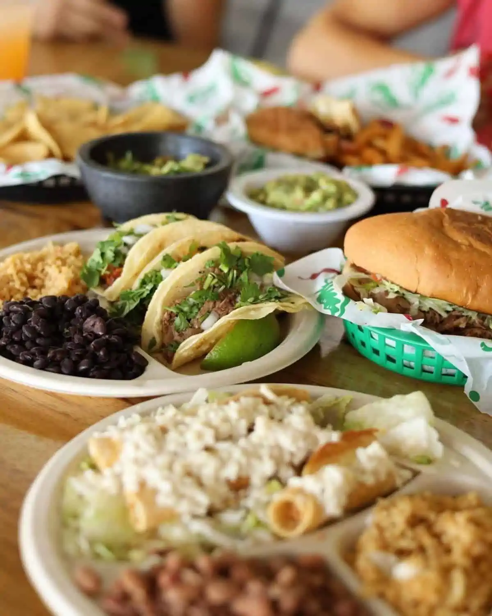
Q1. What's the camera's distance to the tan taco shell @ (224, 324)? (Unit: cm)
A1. I'd estimate 67.8 centimeters.

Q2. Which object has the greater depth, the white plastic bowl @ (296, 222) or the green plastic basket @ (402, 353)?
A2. The white plastic bowl is further away.

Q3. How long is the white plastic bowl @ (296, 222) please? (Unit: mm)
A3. Estimated 111 millimeters.

